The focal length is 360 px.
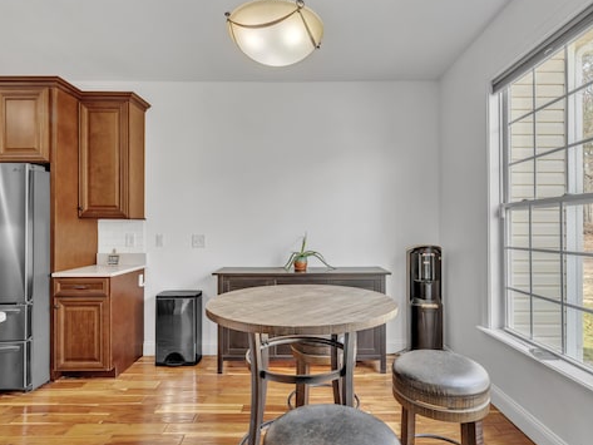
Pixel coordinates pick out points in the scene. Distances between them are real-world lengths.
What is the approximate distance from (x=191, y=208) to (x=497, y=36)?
289 cm

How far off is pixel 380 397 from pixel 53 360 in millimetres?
2583

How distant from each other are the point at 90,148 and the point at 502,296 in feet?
11.8

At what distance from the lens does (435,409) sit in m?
1.33

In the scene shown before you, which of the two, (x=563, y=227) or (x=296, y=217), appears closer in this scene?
(x=563, y=227)

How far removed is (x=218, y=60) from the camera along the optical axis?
3.14m

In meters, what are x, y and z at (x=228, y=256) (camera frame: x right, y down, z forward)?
(-0.67, 0.34, 3.56)

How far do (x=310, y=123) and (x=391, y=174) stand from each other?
0.96 meters

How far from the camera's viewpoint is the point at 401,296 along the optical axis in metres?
3.55

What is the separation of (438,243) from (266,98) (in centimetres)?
223

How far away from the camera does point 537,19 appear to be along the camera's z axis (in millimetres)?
2041

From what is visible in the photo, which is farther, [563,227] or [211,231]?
[211,231]

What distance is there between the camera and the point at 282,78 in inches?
139

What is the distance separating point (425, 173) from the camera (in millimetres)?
3548

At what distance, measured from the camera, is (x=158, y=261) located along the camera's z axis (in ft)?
11.7

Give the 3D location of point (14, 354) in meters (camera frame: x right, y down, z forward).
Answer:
(-2.10, 0.98, 2.69)

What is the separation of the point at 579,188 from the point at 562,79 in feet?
2.19

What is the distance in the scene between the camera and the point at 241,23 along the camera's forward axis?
154 centimetres

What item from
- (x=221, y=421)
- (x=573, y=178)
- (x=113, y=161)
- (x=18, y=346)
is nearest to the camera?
(x=573, y=178)

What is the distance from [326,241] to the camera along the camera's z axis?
355 cm

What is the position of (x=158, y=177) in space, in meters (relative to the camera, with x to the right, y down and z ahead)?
(-1.36, -0.44, 3.58)

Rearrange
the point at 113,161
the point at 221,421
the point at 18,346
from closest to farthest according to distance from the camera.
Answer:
the point at 221,421
the point at 18,346
the point at 113,161
